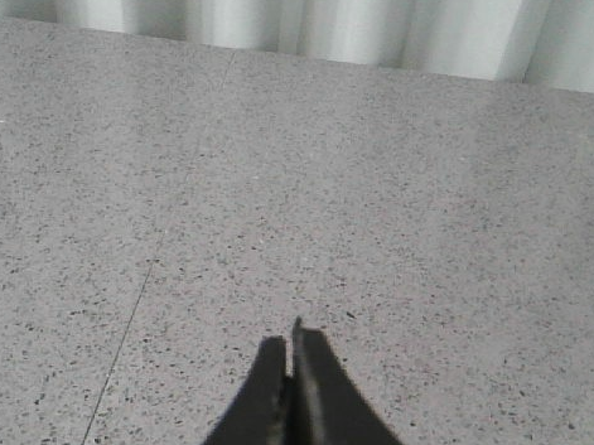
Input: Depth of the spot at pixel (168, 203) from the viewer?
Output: Close to 16.8 inches.
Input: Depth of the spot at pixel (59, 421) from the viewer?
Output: Close to 11.5 inches.
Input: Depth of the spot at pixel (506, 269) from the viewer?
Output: Close to 16.3 inches.
